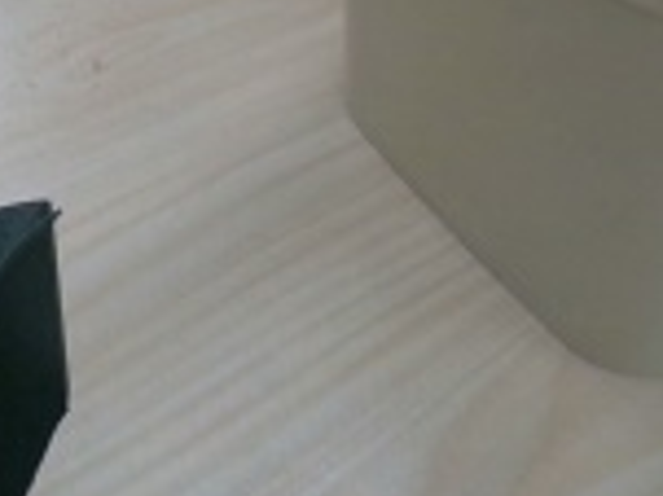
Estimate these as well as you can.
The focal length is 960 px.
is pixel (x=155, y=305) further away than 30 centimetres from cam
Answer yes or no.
No.
